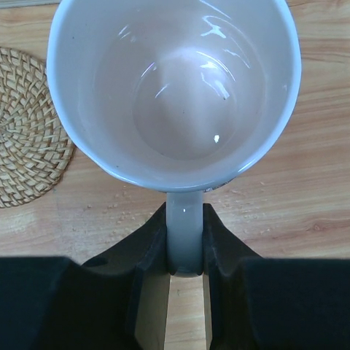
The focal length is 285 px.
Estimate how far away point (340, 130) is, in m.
0.207
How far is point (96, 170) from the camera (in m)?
0.195
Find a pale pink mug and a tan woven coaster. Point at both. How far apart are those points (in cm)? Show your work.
Pale pink mug: at (180, 95), depth ≈ 14.1 cm
Tan woven coaster: at (9, 124), depth ≈ 18.6 cm
Difference in the image plane ≈ 11.7 cm
Depth difference = 18.6 − 14.1 = 4.5 cm
Straight-line distance = √(difference in the image plane² + depth difference²) = √(11.7² + 4.5²) = 12.5 cm
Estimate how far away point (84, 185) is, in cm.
19.4
